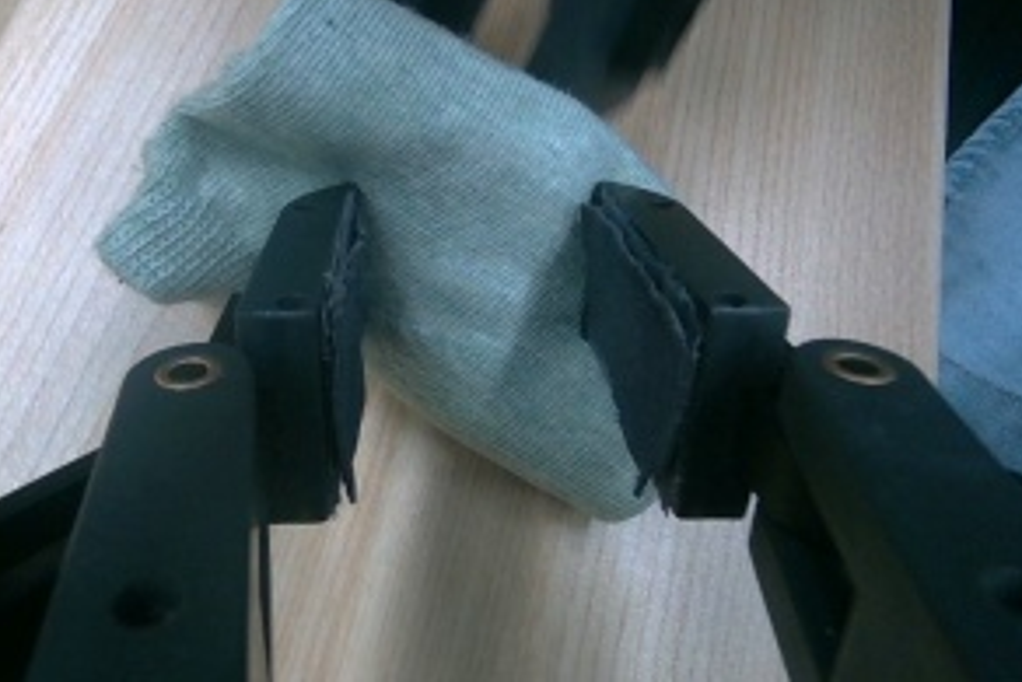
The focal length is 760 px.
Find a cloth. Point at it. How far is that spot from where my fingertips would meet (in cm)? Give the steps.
Where the fingertips would meet: pixel (488, 276), depth ~ 11.2 cm
Cloth: pixel (362, 99), depth ~ 8.6 cm
Ahead = object depth - fingertip depth = 8.6 - 11.2 = -2.6 cm
Right of the fingertips ~ -1.6 cm
Down from the fingertips ~ -2.0 cm
Total distance = sqrt(ahead**2 + right**2 + down**2) = sqrt((-2.6)**2 + (-1.6)**2 + (-2.0)**2) = 3.6 cm
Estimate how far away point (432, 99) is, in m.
0.088
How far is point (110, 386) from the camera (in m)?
0.121
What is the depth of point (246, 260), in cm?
9.8
